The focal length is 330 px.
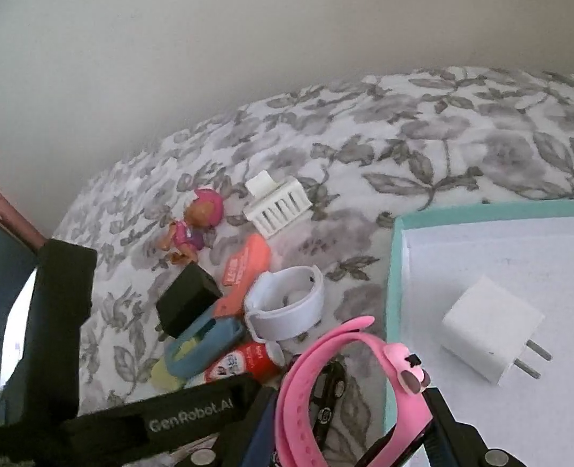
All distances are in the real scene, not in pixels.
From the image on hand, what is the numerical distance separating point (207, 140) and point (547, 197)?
0.454 m

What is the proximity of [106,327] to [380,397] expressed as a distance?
0.310 meters

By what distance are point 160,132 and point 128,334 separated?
19.51 inches

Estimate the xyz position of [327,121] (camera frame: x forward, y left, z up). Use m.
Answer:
(0.369, -0.042, 0.133)

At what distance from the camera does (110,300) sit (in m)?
0.352

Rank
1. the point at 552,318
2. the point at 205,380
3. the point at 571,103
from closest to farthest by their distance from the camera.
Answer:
the point at 552,318 < the point at 205,380 < the point at 571,103

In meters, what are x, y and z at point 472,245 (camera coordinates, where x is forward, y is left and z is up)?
(0.188, -0.118, -0.003)

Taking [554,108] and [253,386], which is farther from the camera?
[554,108]

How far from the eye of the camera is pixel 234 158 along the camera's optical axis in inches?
16.07

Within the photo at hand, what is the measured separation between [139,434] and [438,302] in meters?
0.169

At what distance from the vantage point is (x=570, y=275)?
5.66 inches

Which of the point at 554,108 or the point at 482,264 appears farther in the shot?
the point at 554,108

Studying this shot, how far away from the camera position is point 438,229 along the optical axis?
194 millimetres

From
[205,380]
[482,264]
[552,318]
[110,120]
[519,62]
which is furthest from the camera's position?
[110,120]

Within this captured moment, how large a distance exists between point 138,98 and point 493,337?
0.720m

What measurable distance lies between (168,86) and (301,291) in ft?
1.749

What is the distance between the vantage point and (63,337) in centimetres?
9.6

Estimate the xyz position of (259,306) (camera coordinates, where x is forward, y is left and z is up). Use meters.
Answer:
(0.195, 0.017, -0.044)

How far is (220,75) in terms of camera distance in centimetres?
52.5

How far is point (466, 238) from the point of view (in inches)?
7.50

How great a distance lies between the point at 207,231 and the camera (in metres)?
0.333

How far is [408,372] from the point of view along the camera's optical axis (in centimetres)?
8.9

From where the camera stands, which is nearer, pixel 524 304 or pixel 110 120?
pixel 524 304
